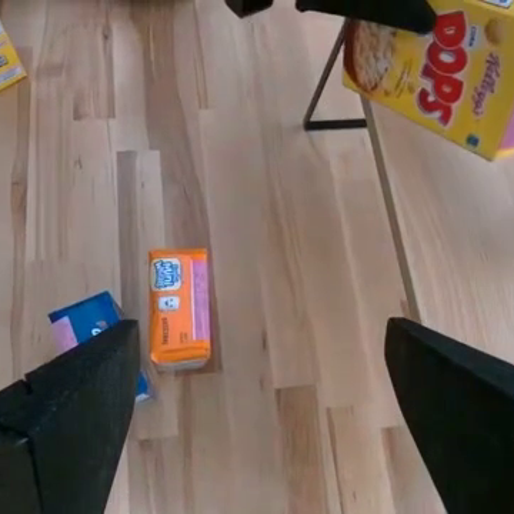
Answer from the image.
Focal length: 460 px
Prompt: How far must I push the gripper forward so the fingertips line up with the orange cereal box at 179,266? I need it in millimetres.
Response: The orange cereal box at 179,266 is 196 millimetres ahead.

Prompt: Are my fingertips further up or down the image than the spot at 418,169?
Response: The fingertips are further down in the image.

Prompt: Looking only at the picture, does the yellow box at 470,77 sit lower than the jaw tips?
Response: No.

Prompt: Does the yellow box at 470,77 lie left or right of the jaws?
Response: My answer: right.

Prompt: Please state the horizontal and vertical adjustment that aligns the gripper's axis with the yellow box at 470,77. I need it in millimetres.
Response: It's 117 millimetres right and 59 millimetres up in the gripper's frame.

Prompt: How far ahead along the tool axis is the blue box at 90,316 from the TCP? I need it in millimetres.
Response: Still 172 millimetres.

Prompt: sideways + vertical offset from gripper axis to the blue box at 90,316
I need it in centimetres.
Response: The sideways and vertical offset from the gripper's axis to the blue box at 90,316 is 9.8 centimetres left and 8.6 centimetres down.

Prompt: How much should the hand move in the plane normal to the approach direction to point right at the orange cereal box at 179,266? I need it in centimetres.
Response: Move 4.1 centimetres left and 6.0 centimetres down.

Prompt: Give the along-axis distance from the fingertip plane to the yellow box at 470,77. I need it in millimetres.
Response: That'd be 162 millimetres.

